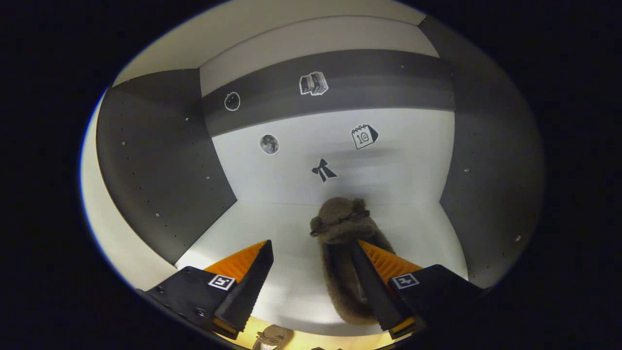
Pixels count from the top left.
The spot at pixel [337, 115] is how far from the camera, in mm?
It's roughly 225mm from the lens.
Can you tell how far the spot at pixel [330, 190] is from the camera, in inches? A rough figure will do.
I'd say 12in.
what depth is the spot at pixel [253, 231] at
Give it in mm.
I'd say 277mm.
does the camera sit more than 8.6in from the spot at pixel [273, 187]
Yes.
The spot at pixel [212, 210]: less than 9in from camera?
No.
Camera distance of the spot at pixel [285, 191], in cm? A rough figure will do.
The camera is 33cm from the spot at pixel [285, 191].
